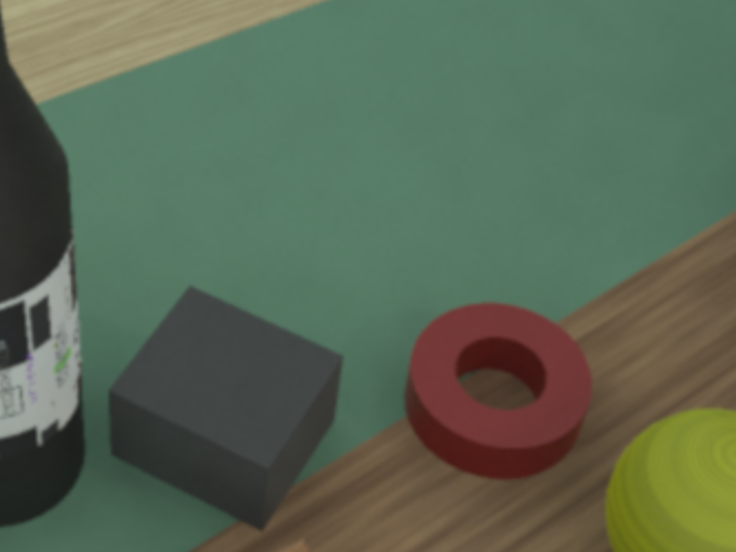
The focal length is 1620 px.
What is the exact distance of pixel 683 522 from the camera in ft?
1.627

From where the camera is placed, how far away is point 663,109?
0.698 meters

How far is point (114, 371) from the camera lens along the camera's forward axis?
58.0cm

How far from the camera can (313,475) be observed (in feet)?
1.835

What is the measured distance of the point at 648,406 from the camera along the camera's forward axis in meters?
0.593
